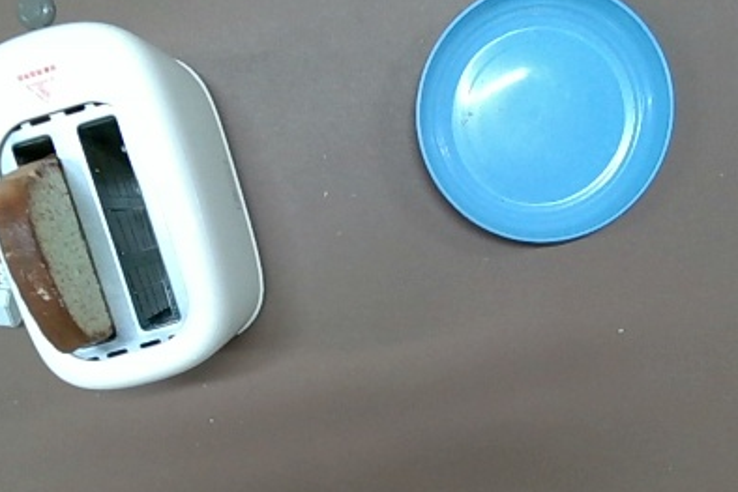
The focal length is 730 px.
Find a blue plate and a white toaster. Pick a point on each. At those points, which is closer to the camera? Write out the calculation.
Blue plate: at (546, 107), depth ≈ 57.2 cm
White toaster: at (190, 223), depth ≈ 43.7 cm
Comparison: 43.7 < 57.2
Closer to the camera: white toaster
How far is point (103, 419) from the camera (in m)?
0.622
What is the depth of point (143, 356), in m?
0.447
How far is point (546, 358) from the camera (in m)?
0.609
